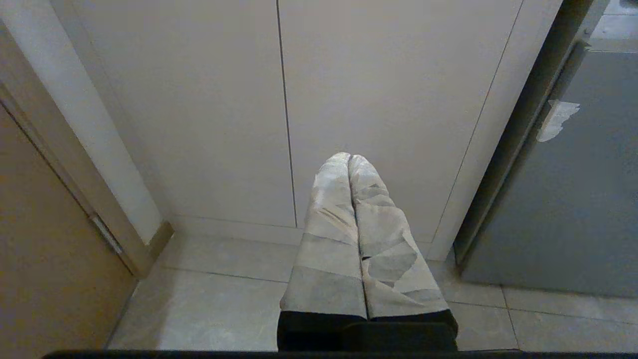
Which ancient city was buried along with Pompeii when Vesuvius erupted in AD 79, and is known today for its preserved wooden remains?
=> Herculaneum
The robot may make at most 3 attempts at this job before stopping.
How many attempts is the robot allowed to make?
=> The robot is allowed at most 3 attempts.
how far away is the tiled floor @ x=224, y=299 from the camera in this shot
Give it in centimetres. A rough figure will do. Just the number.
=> 102
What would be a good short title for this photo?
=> Gripper facing pale panels
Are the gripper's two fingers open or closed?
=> The gripper's two fingers are closed together.
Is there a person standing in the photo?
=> No, nobody is visible.
